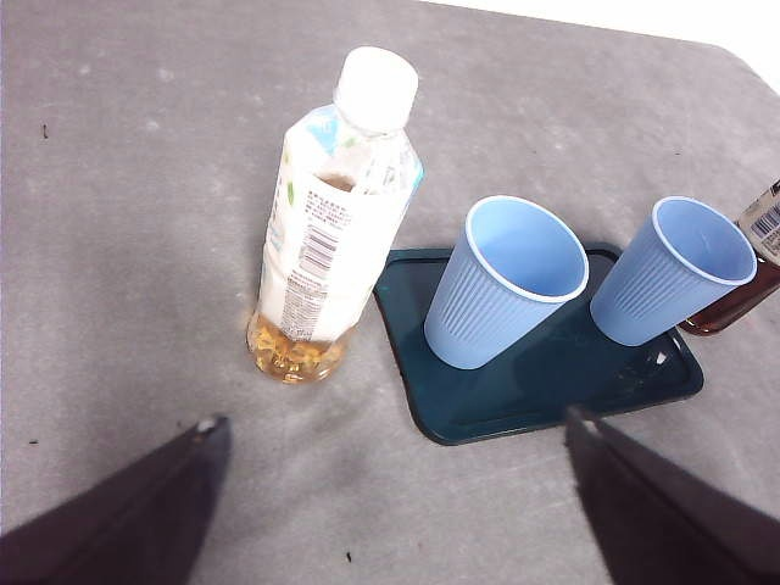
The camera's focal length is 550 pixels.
- How far away does the amber bottle sit from the point where this was shot?
- Approximately 25.4cm.
- How wide does the hand have to open to take the amber bottle?
- 5.9cm or so.
- Find the real distance, not the image one, between the tray near (x=536, y=389) and the amber bottle near (x=332, y=250).
- Around 22.1cm, point to point.
